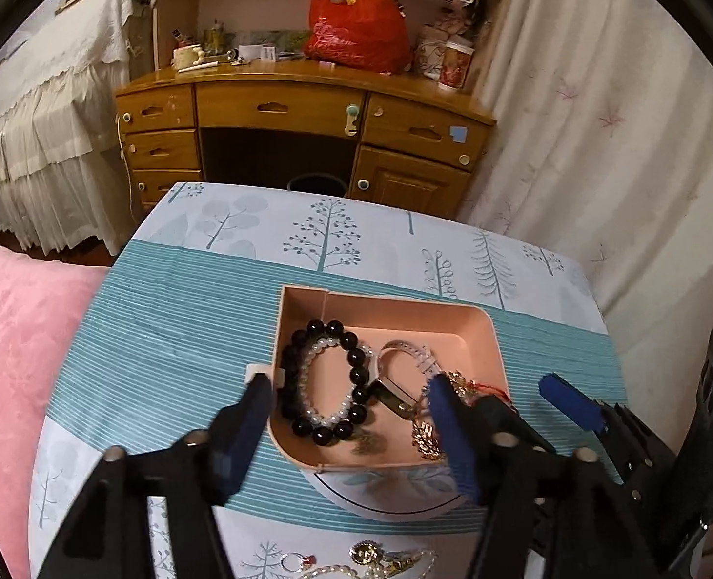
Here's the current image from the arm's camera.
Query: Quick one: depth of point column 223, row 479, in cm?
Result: approximately 6.2 centimetres
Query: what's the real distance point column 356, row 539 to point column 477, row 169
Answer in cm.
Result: approximately 89.7 centimetres
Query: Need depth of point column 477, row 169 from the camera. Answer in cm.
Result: approximately 78.9 centimetres
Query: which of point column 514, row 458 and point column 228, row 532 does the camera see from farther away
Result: point column 228, row 532
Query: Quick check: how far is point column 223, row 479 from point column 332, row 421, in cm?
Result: approximately 15.5 centimetres
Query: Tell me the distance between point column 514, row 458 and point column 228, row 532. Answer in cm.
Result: approximately 20.0 centimetres
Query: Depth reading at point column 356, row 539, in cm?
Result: approximately 16.0 centimetres
